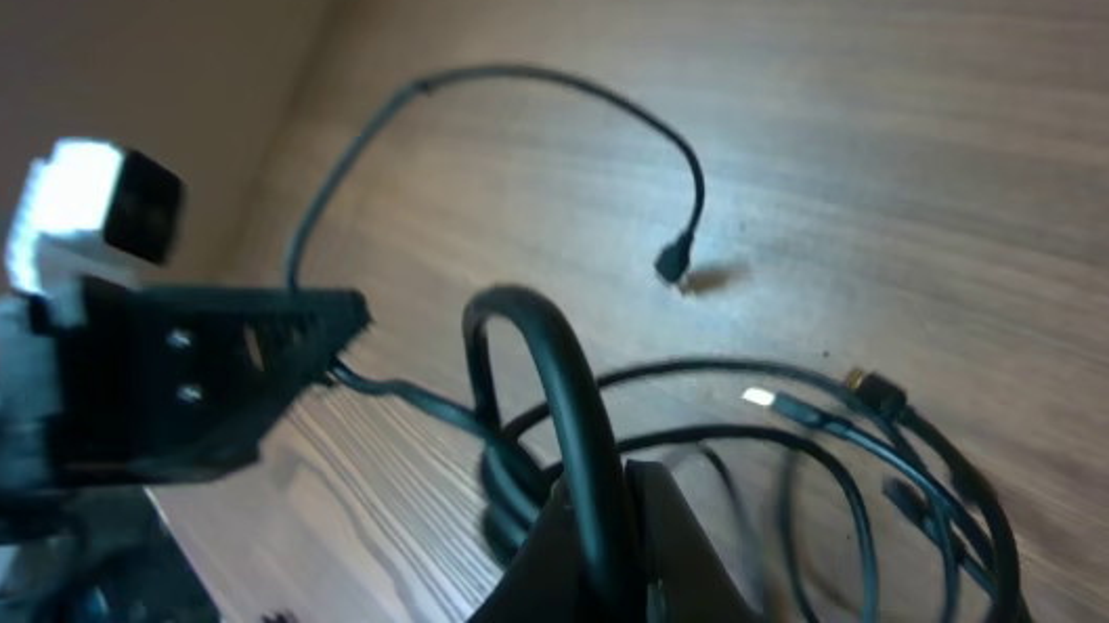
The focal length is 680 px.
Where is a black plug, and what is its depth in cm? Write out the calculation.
Position in the image: (673, 263)
Opposite edges: (664, 280), (688, 231)
Size in pixels = sqrt((688 - 664)**2 + (280 - 231)**2) = 55 px
Real size ~ 3.8 cm
Distance from the camera = focal length * real size / size in pixels = 680 * 3.8 / 55 = 47.0 cm
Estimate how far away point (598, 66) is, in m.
0.581
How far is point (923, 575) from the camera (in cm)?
34.5
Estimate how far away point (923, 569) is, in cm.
34.6
